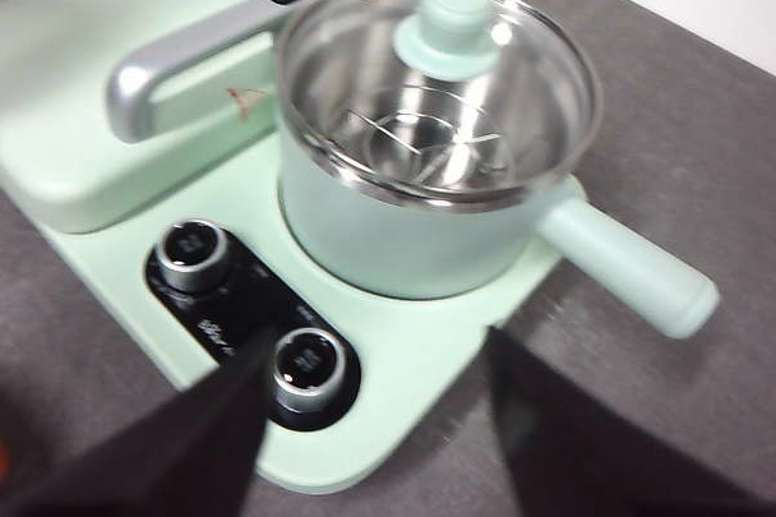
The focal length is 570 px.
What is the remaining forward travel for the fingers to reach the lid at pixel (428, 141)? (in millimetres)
226 millimetres forward.
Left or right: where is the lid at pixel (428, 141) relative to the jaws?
I'm going with right.
